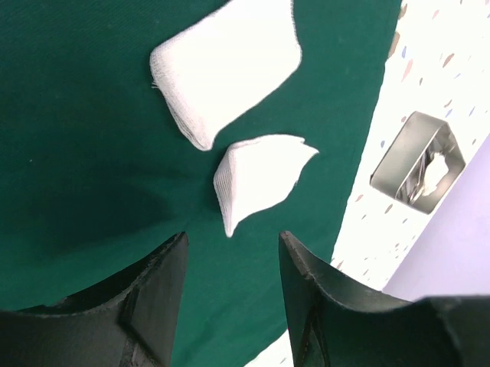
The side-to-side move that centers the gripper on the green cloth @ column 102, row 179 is 0.052 metres left.
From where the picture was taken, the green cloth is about 0.121 metres away.
